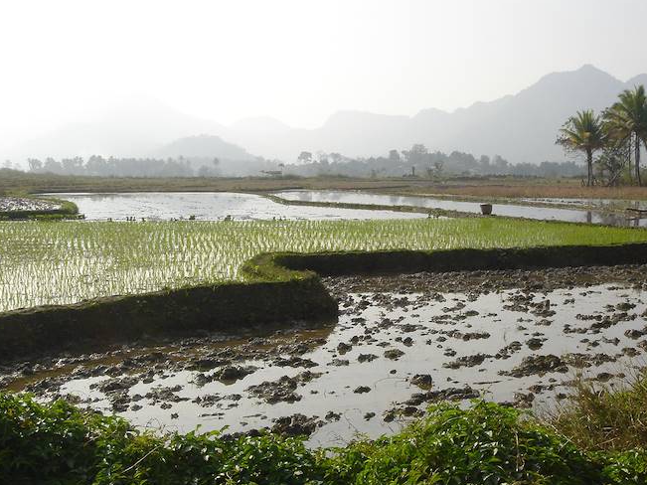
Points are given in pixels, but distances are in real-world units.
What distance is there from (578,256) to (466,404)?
8898 millimetres

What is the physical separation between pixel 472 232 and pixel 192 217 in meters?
10.8

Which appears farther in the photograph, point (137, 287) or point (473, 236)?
point (473, 236)

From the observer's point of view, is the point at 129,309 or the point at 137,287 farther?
the point at 137,287

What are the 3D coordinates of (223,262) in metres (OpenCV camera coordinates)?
(-2.12, 0.43, 12.66)

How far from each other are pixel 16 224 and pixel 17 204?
9238 millimetres

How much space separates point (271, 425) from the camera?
217 inches

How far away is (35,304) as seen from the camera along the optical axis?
9241mm

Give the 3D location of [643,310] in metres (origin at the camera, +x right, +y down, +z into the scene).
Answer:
(5.10, 1.09, 9.36)

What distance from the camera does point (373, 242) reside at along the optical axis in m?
15.1

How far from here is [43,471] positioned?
12.1 ft

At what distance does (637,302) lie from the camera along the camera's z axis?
9.90 meters

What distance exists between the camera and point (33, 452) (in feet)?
12.0

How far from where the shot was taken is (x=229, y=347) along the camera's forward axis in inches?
314

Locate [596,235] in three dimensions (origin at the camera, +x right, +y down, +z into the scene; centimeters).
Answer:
(718, -20, 1545)

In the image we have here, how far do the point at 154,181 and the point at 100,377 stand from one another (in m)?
54.7

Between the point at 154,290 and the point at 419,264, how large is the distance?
19.2 feet

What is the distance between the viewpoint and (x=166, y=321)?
8620 mm

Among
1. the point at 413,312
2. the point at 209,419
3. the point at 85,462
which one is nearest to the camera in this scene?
the point at 85,462

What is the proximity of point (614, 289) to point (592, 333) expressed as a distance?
3.31 metres

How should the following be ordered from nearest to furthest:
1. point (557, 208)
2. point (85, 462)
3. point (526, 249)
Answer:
point (85, 462) → point (526, 249) → point (557, 208)

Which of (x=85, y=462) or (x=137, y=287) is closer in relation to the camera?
(x=85, y=462)

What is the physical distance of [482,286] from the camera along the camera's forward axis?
11.3m
